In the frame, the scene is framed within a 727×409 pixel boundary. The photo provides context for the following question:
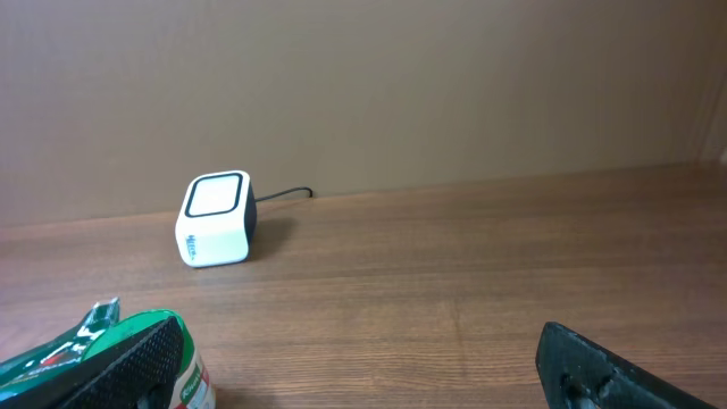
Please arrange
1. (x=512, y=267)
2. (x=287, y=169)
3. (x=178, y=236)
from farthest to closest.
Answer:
(x=287, y=169)
(x=178, y=236)
(x=512, y=267)

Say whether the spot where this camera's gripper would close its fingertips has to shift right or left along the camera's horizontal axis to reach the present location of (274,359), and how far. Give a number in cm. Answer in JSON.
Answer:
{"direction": "left", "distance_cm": 7.8}

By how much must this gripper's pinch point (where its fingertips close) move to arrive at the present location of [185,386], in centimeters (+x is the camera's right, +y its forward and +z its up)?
(-11.7, 15.0, -8.8)

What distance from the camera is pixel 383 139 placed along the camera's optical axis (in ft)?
1.984

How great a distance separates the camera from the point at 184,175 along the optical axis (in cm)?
64.3

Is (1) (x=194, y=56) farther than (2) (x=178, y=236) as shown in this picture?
Yes

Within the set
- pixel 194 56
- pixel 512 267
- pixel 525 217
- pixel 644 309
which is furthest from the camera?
pixel 194 56

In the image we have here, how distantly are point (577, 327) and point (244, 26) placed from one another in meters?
0.556

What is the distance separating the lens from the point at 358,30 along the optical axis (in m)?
0.532

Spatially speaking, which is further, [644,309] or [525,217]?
[525,217]

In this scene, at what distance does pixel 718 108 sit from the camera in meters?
0.571

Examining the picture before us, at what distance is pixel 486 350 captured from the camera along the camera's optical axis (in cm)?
31.6

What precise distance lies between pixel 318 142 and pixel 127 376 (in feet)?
1.819

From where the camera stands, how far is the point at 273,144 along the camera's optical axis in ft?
2.011

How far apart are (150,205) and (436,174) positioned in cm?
51.8

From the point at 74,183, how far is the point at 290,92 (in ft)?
1.419

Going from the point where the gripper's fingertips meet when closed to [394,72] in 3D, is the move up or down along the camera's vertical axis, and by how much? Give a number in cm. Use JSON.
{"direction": "up", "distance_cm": 23.3}

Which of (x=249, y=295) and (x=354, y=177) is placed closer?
(x=249, y=295)

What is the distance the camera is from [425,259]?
1.471 feet

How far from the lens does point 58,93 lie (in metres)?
0.583

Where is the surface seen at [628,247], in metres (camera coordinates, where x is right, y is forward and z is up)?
(0.314, 0.427, -0.051)

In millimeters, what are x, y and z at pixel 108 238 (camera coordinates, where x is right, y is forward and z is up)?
(-416, 603, -58)

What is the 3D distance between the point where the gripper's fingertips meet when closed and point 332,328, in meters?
0.281

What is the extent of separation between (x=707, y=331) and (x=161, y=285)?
22.16 inches

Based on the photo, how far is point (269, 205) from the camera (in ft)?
2.120

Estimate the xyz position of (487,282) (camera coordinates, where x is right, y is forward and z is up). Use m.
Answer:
(0.138, 0.397, -0.085)

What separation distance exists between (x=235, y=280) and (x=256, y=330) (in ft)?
0.333
